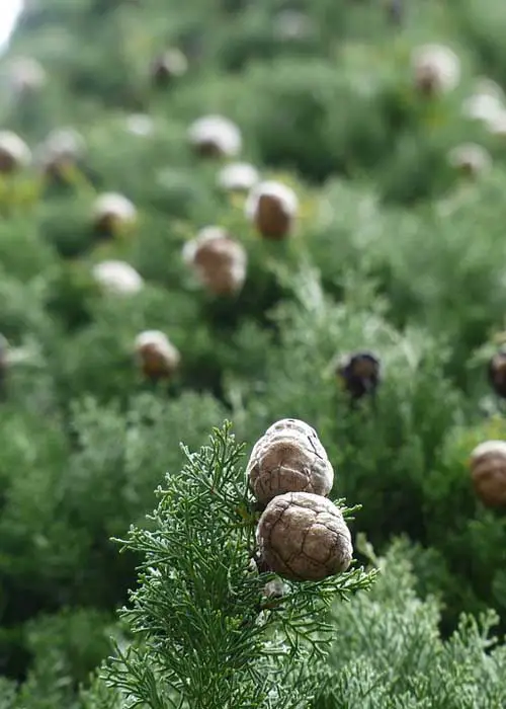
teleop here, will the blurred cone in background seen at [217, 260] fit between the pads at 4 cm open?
Yes
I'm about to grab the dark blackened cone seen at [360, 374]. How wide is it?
2.1 cm
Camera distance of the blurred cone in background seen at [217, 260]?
77.4 cm
